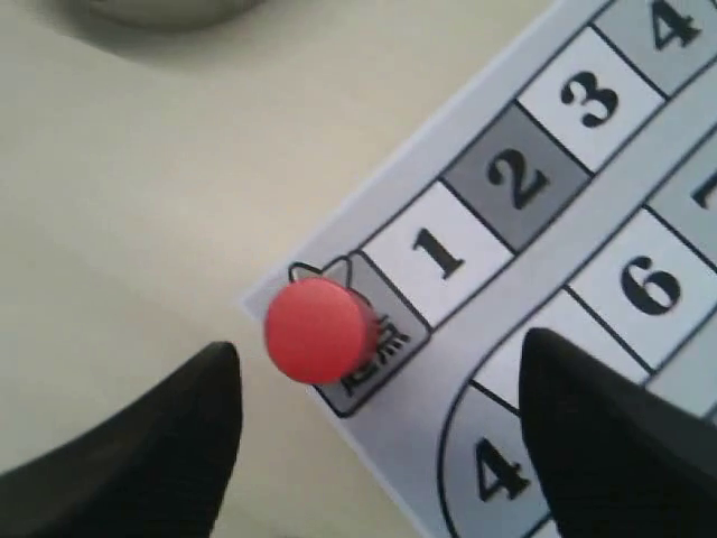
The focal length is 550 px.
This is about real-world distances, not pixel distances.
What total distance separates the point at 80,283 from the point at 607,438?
0.23m

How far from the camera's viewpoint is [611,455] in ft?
0.26

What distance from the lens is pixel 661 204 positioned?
8.89 inches

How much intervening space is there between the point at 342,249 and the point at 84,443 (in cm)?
16.6

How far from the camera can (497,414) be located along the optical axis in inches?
8.64

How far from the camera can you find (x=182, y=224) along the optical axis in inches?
9.82

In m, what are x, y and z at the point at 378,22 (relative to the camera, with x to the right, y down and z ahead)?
(0.009, -0.103, 0.255)

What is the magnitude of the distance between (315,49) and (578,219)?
13.9 cm

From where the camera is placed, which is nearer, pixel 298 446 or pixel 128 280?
pixel 298 446

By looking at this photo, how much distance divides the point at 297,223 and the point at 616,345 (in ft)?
0.46

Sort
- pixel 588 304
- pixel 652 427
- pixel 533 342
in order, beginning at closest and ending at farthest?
pixel 652 427 < pixel 533 342 < pixel 588 304

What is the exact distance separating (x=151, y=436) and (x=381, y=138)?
0.19 m

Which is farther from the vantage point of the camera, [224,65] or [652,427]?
[224,65]

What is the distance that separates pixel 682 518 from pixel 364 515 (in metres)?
0.18

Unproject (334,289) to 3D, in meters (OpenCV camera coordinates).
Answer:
(-0.008, 0.014, 0.180)

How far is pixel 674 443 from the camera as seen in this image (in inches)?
2.79

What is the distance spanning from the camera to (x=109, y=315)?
24.6 cm

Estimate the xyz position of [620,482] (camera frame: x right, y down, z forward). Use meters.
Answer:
(0.036, 0.032, 0.076)

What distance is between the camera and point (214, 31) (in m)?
0.26

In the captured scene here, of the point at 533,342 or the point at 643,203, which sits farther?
the point at 643,203

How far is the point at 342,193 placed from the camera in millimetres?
243

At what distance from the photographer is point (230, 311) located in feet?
0.79

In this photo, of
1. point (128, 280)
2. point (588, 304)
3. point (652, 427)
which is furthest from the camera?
point (128, 280)
